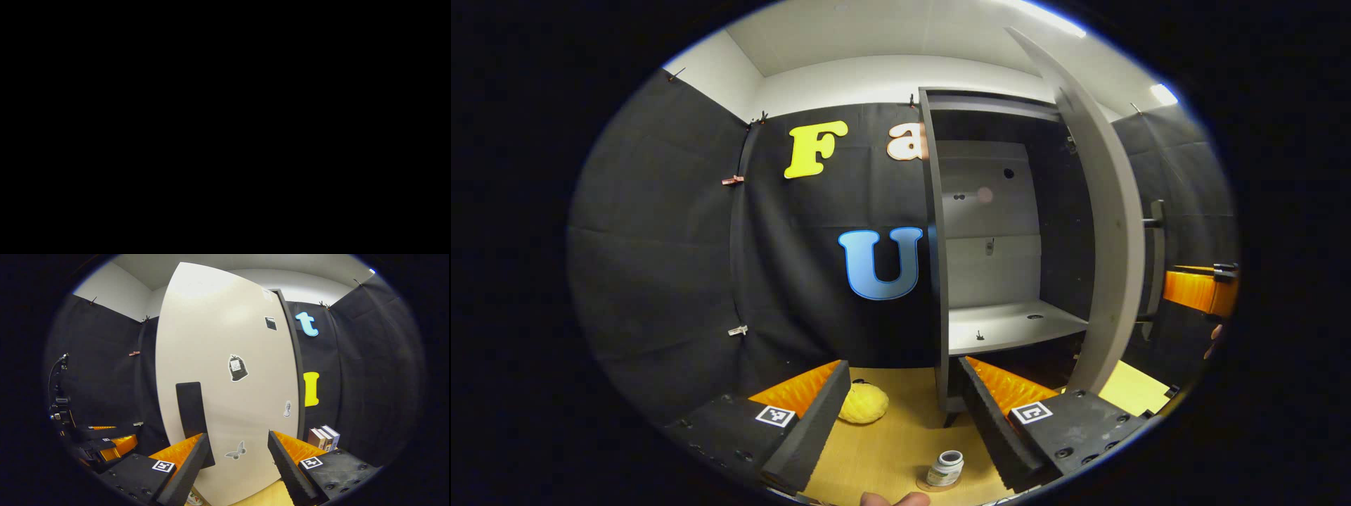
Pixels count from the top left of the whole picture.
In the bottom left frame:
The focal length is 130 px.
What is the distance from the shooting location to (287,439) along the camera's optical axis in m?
0.107

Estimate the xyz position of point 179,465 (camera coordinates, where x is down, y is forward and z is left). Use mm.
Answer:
(78, 77, 38)

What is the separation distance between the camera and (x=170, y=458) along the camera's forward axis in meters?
0.084

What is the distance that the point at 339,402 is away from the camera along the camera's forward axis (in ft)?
2.523

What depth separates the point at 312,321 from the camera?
2.732 ft

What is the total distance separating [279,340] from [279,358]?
0.057m

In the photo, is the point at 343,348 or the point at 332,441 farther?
the point at 343,348

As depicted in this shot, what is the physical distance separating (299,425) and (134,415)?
3.848 ft

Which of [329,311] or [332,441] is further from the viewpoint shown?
[329,311]

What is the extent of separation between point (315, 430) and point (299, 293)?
1.437 meters

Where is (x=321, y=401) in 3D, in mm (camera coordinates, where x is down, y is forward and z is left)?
(212, 818, -785)

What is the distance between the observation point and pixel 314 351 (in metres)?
0.835

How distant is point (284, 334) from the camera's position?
31.2 centimetres

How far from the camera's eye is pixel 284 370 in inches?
11.52

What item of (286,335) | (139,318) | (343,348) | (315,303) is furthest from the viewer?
(139,318)

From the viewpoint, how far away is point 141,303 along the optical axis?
3.282 feet

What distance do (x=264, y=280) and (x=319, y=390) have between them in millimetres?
1400
